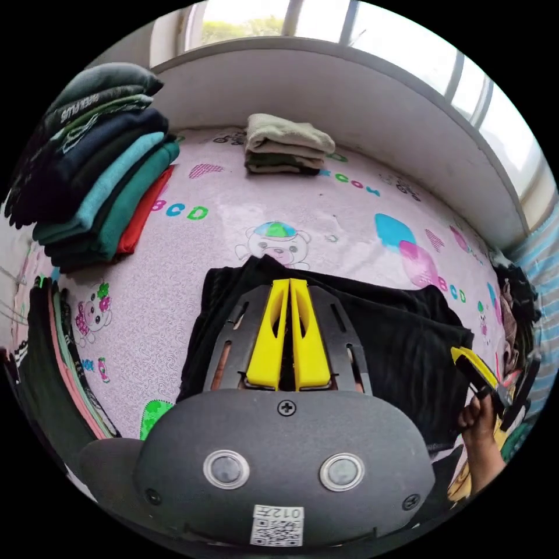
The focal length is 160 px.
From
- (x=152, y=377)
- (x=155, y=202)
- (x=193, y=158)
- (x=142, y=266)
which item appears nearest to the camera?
(x=152, y=377)

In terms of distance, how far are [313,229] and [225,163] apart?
387mm

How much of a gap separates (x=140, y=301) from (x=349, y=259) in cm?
40.4

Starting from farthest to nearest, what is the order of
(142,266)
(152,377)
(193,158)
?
(193,158), (142,266), (152,377)

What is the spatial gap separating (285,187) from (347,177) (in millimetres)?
257

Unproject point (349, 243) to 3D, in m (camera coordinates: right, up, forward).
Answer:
(0.147, 0.087, 0.332)

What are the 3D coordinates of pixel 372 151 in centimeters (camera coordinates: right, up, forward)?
(45.7, 66.6, 58.4)

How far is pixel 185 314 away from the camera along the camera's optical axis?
23.3 cm

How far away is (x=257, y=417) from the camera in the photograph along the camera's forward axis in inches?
1.74

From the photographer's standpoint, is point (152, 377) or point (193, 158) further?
point (193, 158)

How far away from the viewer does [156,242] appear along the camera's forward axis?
0.281 m

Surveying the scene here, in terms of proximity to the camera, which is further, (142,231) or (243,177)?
(243,177)

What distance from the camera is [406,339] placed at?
0.742 ft

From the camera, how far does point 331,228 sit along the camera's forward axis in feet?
1.131

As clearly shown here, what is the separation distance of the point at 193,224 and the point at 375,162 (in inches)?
33.99

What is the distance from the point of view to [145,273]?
250mm

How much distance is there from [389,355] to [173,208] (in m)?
0.542

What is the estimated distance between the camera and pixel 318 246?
1.041 ft

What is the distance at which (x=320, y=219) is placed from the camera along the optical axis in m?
0.353

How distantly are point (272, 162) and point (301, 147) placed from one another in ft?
0.309

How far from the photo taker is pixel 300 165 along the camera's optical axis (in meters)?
0.401

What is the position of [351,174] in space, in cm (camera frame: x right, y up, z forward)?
(25.8, 39.9, 48.8)
